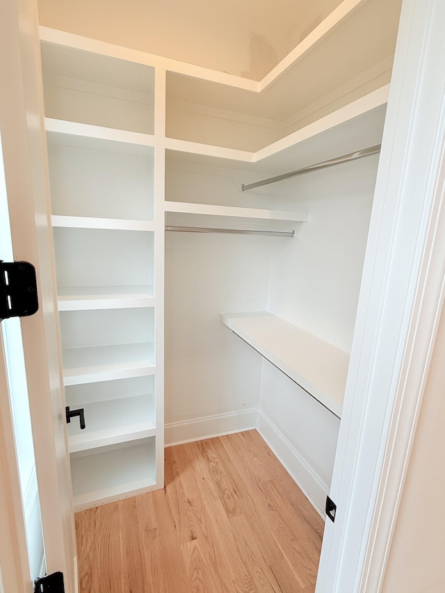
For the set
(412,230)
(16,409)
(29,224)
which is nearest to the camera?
(29,224)

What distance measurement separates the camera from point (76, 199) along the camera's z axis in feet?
5.18

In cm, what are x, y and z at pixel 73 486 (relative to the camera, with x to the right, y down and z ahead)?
(-88, 113, 172)

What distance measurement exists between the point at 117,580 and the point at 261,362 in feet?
4.85

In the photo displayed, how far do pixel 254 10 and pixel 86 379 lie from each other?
2.04m

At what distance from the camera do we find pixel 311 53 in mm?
1206

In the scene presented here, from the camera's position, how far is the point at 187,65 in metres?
1.33

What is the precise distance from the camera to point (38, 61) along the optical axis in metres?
0.69

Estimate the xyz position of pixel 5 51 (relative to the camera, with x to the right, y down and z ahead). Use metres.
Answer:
(-0.30, -0.34, 0.40)

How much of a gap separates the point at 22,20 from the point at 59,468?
0.90 m

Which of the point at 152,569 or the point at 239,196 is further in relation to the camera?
the point at 239,196

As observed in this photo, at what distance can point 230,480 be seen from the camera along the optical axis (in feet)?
6.09

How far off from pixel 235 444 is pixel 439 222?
210cm

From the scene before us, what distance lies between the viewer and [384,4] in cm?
93

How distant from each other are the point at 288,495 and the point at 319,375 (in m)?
1.02

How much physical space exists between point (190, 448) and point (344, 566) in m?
1.53

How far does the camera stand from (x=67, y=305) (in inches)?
53.4

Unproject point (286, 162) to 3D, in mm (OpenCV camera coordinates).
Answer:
(343, -724, 1567)

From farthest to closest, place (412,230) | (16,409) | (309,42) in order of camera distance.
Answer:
(309,42) → (16,409) → (412,230)

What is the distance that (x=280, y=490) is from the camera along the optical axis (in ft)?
5.94

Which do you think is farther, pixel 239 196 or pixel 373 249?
pixel 239 196

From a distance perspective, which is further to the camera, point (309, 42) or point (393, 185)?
point (309, 42)

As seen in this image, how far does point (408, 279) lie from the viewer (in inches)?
22.5
